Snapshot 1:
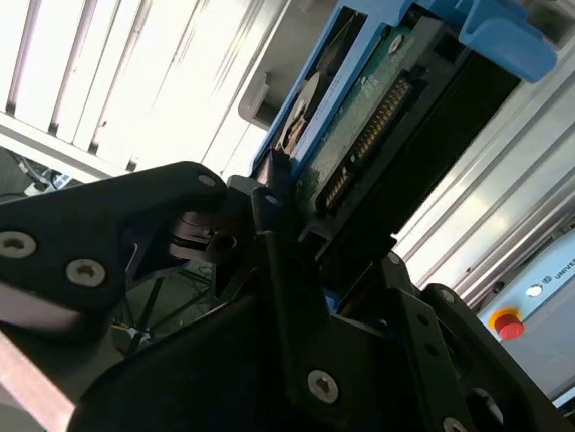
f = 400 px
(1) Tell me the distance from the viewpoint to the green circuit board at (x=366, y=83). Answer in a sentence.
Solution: The camera is 0.124 meters from the green circuit board at (x=366, y=83).
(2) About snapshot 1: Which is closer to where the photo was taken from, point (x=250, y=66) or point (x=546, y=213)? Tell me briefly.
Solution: Point (x=250, y=66), by the look of it.
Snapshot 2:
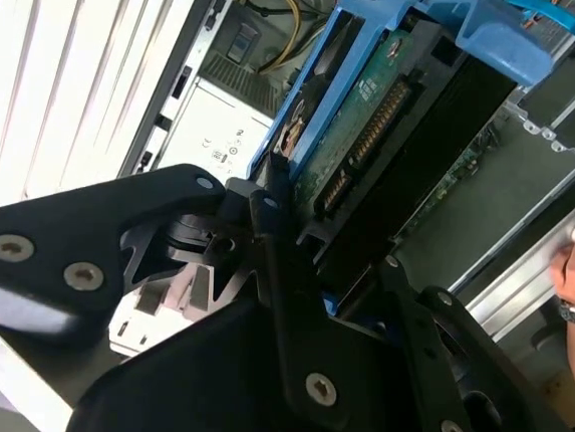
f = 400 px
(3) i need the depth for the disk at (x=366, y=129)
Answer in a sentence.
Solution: It's about 0.111 meters away.
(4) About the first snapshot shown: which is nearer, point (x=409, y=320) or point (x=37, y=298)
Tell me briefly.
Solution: Closer: point (x=37, y=298)
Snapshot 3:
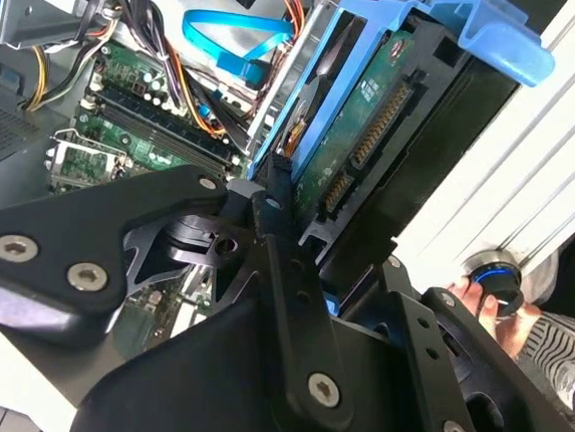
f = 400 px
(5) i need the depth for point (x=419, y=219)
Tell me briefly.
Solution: Somewhere near 0.457 meters.
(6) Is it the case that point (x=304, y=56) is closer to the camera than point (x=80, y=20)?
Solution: Yes.
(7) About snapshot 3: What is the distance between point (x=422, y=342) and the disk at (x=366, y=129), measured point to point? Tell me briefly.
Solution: About 0.056 meters.
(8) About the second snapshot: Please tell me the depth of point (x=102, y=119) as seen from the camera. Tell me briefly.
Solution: Looks like 0.483 meters.
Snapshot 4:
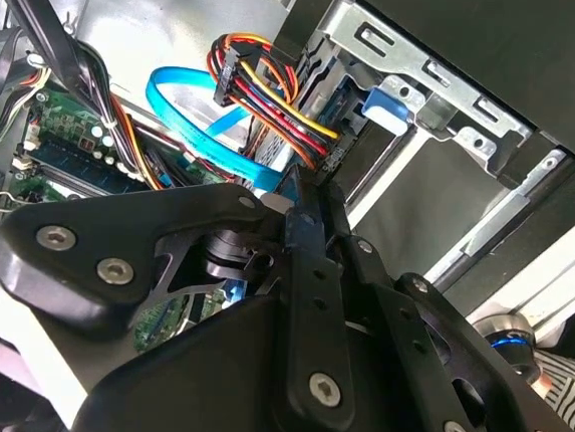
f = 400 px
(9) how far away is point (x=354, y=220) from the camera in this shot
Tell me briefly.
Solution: Roughly 0.171 meters from the viewpoint.
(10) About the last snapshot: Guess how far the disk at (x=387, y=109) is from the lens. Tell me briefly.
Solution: Roughly 0.137 meters.
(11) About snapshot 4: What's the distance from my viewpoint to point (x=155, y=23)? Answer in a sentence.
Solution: It's about 0.270 meters away.
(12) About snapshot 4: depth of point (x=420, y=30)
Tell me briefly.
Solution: Approximately 0.114 meters.
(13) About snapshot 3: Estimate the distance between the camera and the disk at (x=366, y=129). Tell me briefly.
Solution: 0.108 meters.
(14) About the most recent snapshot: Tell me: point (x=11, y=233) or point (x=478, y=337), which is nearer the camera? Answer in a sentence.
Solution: Point (x=11, y=233) is closer to the camera.
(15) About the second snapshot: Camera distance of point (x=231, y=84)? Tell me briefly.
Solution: Roughly 0.337 meters.
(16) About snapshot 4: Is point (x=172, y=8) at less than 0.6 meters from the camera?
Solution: Yes.
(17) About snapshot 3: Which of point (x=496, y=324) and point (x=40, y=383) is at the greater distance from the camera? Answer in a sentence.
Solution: Point (x=496, y=324), it's more distant.
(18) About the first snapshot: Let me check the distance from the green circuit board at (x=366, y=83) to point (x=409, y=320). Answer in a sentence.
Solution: They're about 0.073 meters apart.
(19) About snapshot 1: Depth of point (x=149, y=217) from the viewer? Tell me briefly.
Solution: Looks like 0.091 meters.
